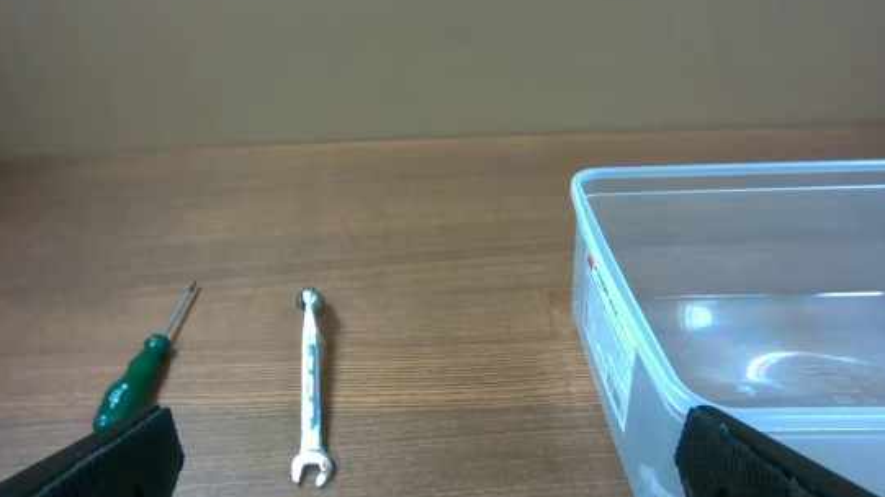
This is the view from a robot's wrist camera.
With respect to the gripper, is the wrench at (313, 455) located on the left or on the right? left
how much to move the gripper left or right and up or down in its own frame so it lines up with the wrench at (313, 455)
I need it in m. left: 0.061, down: 0.143
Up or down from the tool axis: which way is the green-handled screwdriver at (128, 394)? down
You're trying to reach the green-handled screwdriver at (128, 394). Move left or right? left
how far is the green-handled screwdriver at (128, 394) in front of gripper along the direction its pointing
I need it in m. 0.157
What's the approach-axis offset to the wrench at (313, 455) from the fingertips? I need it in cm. 12.4
